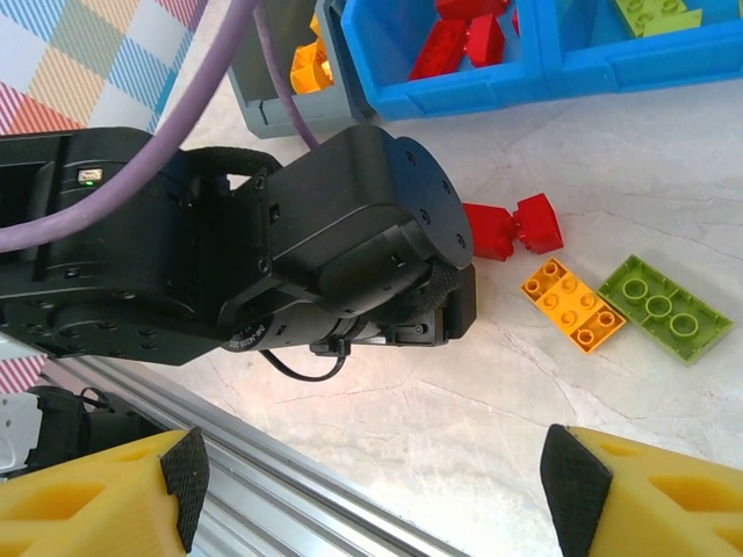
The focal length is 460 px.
Cropping steadily from the left border, which object starts losing pixels first: the lime green lego at (646, 296) or the red lego at (442, 52)?
Options: the lime green lego | the red lego
-> the red lego
If the lime green lego at (646, 296) and the red lego at (442, 52) were packed in a box in reverse order from how the photo shows them, which side would the red lego at (442, 52) be on, left or right?
Options: left | right
-> right
